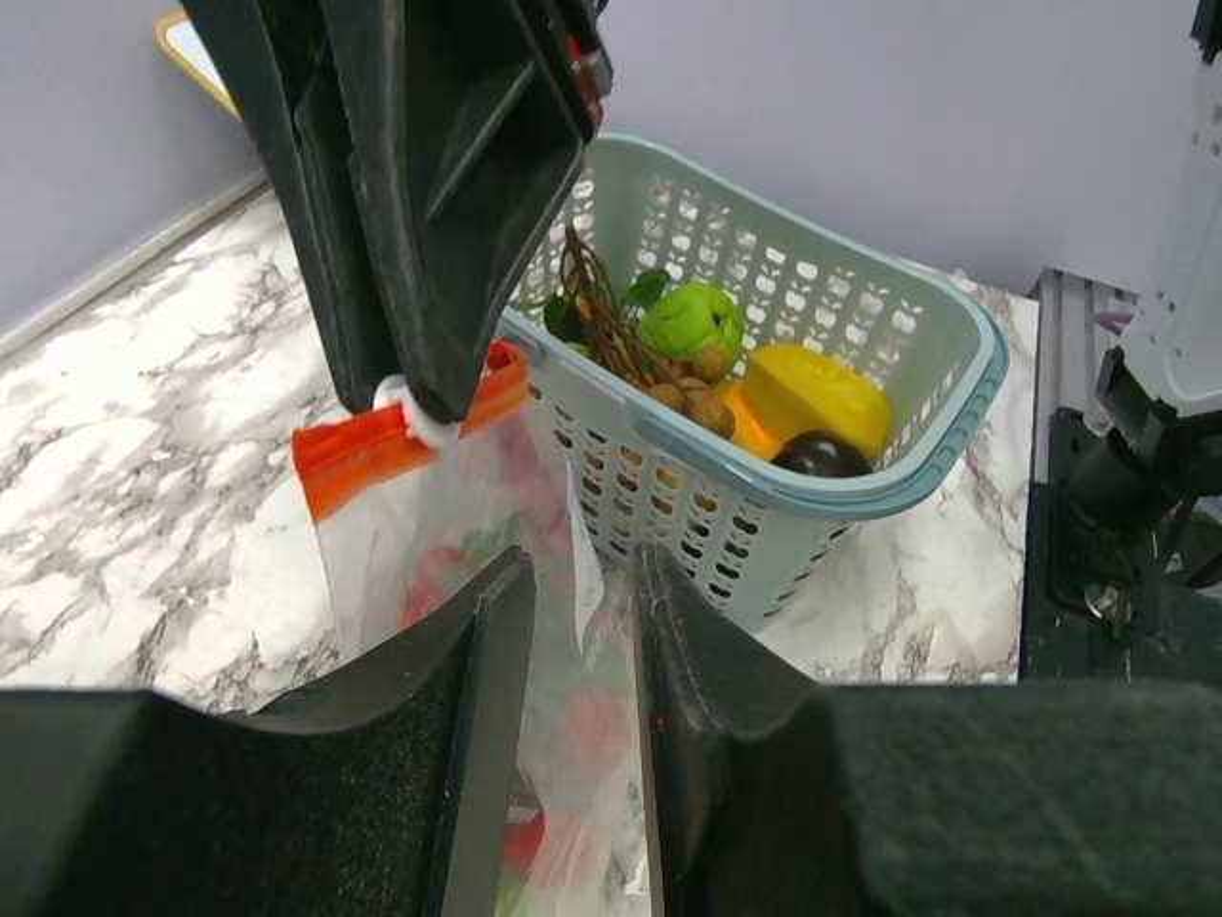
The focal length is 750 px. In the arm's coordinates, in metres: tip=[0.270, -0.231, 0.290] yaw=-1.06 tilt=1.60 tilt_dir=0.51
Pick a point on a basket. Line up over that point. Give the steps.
Basket: at (917, 488)
Going straight down, the gripper lands at: (550, 890)
Gap right in the picture ≈ 0.146 m
Gap up in the picture ≈ 0.117 m
Picture right, in the arm's axes = (cos(yaw), sin(yaw)) = (cos(-1.06), sin(-1.06)) = (0.489, -0.872)
Picture up, in the arm's axes = (-sin(yaw), cos(yaw)) = (0.872, 0.489)
Move = gap right × picture right + gap up × picture up = 0.146 × (0.489, -0.872) + 0.117 × (0.872, 0.489) = (0.173, -0.070) m
Goal = tip + move = (0.270, -0.231) + (0.173, -0.070) = (0.443, -0.301) m
Length of the move = √(0.173² + (-0.070)²) = 0.187 m
Lined up before moving (within 0.02 m)? 0.187 ≥ 0.02, so no
